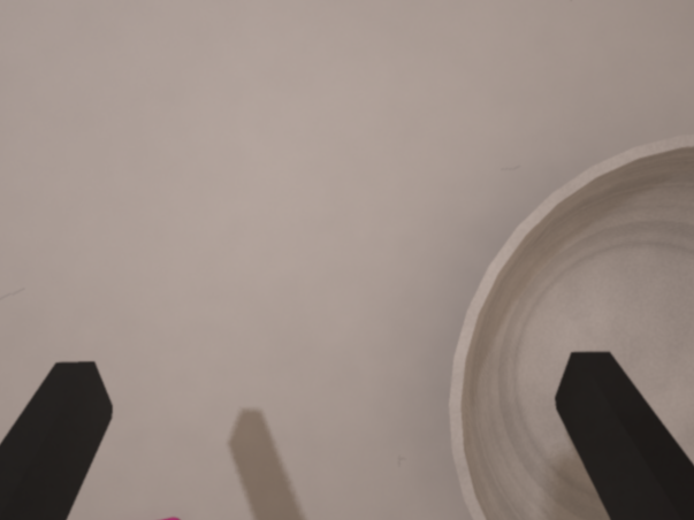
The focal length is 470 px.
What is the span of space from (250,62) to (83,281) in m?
0.09

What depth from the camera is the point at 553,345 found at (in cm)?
15.4

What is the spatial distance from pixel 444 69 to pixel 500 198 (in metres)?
0.05

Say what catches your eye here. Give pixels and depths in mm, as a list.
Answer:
- bowl (626, 293): 155 mm

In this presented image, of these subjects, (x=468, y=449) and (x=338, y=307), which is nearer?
(x=468, y=449)

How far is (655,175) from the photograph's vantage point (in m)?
0.13

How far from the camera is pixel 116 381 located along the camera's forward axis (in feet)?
0.50

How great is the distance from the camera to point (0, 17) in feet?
0.47

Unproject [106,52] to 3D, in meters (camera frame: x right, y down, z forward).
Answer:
(-0.077, -0.067, 0.146)

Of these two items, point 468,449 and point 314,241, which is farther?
point 314,241

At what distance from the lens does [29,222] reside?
0.15m

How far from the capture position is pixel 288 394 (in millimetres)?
155

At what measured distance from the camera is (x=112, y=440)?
152 mm

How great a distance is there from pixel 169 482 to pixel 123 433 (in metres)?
0.02

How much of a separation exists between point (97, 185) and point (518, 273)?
0.13 metres

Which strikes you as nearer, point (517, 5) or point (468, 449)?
point (468, 449)

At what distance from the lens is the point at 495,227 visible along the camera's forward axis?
6.13 inches

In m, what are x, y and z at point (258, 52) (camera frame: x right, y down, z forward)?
(-0.029, -0.067, 0.149)
